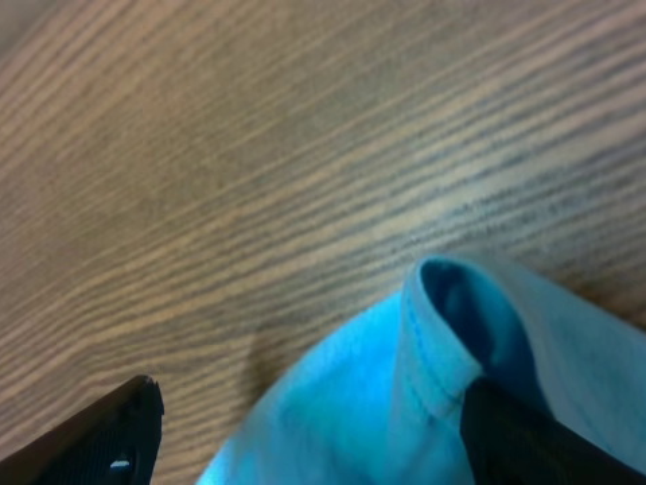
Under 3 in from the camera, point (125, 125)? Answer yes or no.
No.
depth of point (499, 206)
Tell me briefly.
Looks like 4.4 in.
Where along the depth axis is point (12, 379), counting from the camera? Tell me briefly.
Maybe 6.8 in.
